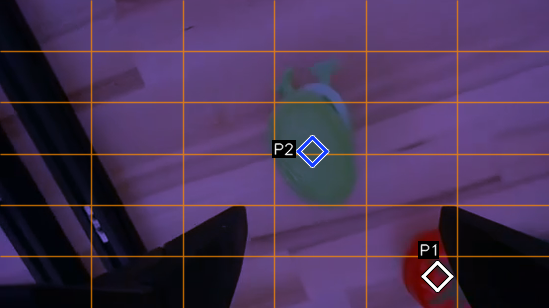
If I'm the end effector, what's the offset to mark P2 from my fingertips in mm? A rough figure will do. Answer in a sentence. That's 12 mm left, 4 mm up and 73 mm forward.
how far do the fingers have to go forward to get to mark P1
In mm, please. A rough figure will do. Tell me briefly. Mark P1: 57 mm.
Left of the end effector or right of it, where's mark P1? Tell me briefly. From what I can see, right.
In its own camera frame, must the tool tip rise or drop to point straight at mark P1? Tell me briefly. Down, in the camera frame.
